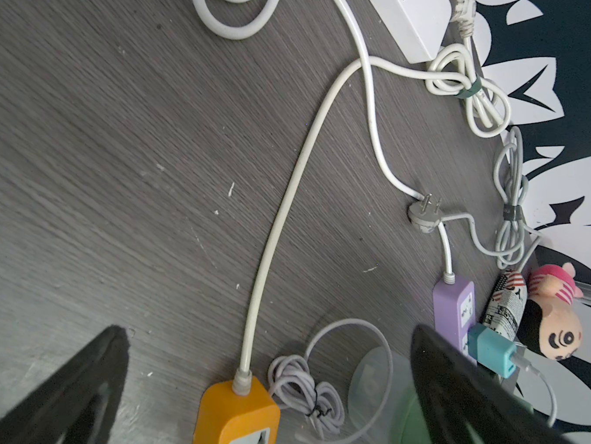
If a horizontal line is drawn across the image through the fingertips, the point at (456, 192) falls above it.
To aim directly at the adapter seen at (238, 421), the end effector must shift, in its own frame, down.
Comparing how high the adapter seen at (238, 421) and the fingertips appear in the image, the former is lower.
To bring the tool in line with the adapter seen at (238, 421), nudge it left.
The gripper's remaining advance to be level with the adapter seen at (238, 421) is 4 cm.
